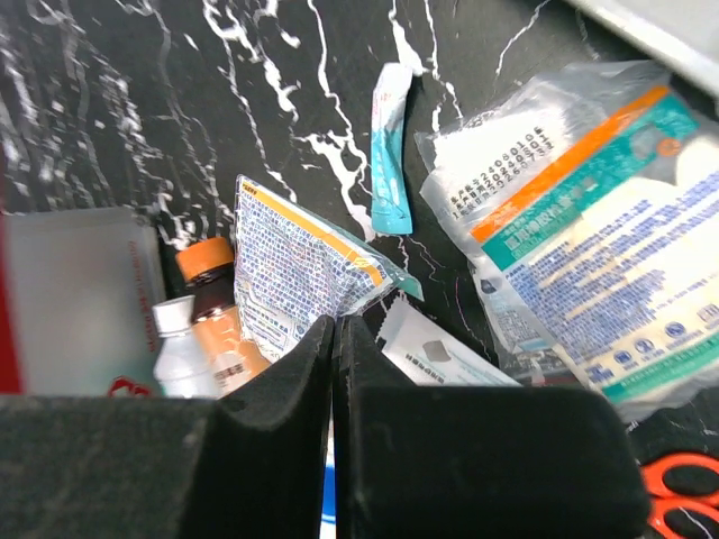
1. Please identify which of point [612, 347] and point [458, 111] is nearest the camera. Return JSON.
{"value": "point [612, 347]"}
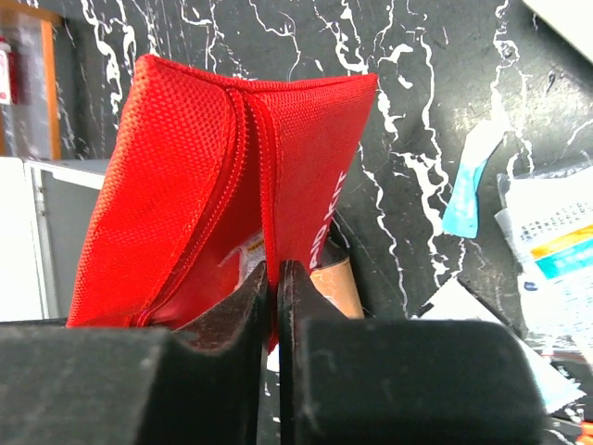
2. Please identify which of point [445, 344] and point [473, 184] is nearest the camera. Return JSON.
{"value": "point [445, 344]"}
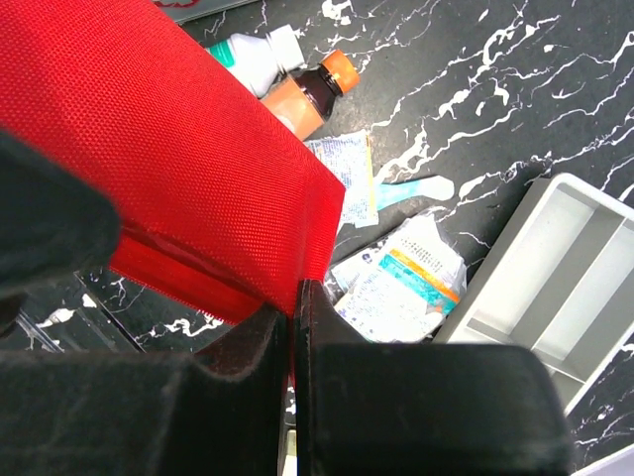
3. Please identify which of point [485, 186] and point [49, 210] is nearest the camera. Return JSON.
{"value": "point [49, 210]"}
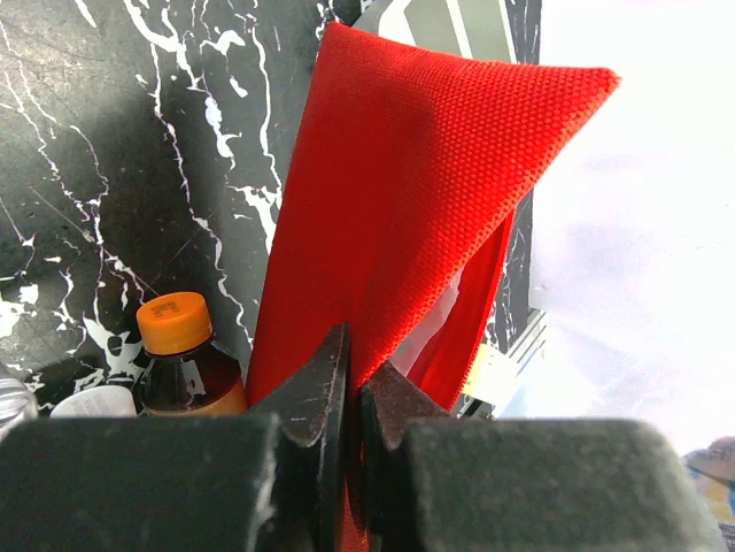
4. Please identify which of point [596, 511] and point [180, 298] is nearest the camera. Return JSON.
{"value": "point [596, 511]"}
